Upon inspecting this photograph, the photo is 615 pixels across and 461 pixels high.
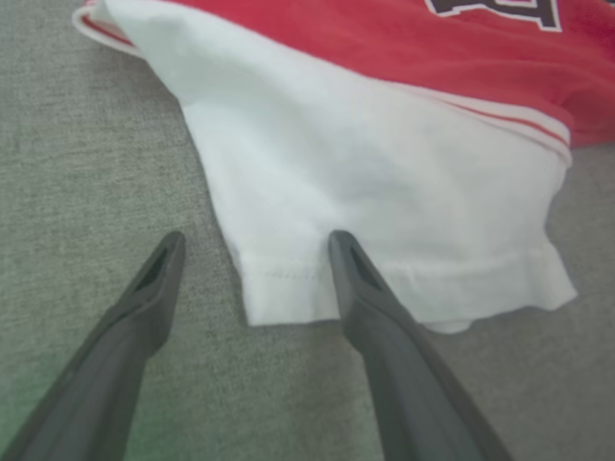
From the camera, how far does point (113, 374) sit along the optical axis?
6.1 centimetres

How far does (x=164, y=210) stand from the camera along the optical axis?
98 millimetres

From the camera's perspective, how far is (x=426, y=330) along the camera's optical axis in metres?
0.109

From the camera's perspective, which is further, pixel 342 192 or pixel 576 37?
pixel 576 37

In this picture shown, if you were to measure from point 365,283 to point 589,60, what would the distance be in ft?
0.494

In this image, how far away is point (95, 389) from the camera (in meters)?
0.057

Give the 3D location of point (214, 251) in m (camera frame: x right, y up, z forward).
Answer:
(-0.026, -0.006, 0.099)

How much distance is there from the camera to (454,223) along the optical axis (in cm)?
10.4

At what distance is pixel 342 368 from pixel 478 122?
0.086 m

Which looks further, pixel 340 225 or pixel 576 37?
pixel 576 37

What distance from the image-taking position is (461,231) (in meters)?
0.104

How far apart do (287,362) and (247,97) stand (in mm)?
77

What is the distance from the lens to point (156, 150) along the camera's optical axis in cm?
10.5

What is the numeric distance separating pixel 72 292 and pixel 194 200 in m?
0.042

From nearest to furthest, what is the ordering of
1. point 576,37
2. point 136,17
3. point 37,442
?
1. point 37,442
2. point 136,17
3. point 576,37

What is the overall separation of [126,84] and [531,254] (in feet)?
0.448

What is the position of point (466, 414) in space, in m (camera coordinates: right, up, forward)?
(0.026, -0.030, 0.061)

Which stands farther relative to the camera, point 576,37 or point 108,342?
point 576,37

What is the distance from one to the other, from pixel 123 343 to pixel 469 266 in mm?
90

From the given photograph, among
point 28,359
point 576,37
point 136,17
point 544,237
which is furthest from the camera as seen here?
point 576,37

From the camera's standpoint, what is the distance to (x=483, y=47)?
15.0 centimetres

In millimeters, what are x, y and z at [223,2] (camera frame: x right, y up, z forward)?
(-30, 83, 124)

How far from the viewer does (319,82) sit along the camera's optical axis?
0.338 feet
